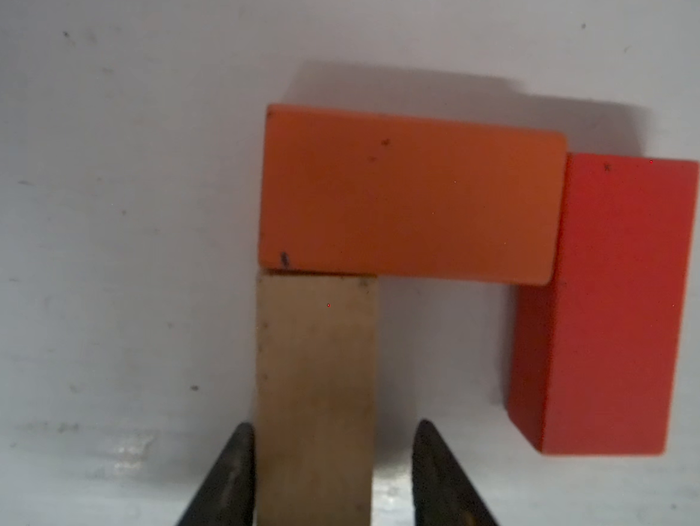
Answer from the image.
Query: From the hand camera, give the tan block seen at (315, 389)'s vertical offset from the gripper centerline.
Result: Up by 21mm
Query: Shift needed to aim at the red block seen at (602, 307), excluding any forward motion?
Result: Right by 55mm, up by 34mm
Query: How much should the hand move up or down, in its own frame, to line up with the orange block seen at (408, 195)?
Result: Up by 55mm
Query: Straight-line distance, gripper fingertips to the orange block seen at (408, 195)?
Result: About 58mm
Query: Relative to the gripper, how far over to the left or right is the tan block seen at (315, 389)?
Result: Left by 4mm
